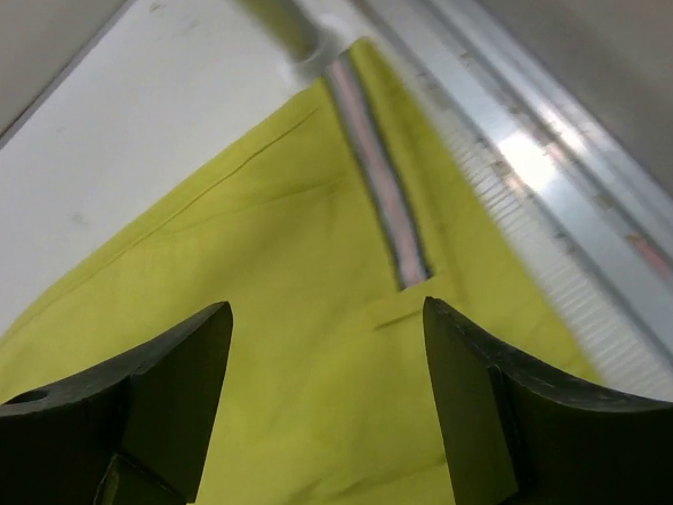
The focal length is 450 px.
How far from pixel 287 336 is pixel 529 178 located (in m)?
0.160

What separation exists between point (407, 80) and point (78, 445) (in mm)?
256

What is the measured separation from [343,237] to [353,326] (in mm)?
50

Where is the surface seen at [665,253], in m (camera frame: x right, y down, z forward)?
(0.166, 0.000, 0.222)

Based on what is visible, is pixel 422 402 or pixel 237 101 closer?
pixel 422 402

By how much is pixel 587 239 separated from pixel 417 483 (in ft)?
0.495

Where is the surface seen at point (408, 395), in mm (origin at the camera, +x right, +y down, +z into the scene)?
(36, 72, 227)

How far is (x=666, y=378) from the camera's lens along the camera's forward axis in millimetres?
205

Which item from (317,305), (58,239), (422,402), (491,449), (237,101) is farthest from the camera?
(58,239)

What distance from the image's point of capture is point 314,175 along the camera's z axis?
0.868ft

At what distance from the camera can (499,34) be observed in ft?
0.855

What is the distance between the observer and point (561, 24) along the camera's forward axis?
0.226 meters

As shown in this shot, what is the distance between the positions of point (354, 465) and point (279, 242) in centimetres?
13.1

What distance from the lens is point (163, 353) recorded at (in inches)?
3.89

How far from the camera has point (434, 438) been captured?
220 millimetres

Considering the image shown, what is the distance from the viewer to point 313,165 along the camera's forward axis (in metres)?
0.265

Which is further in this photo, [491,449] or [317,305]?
[317,305]

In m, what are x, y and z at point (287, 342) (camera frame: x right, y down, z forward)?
(-0.028, 0.052, 0.261)

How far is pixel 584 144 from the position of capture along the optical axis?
23.9 cm

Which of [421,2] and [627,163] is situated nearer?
[627,163]

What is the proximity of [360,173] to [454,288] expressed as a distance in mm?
80

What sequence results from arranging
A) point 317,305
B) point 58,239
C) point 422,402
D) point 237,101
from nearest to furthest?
point 422,402 → point 317,305 → point 237,101 → point 58,239

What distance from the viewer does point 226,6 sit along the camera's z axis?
0.331 meters
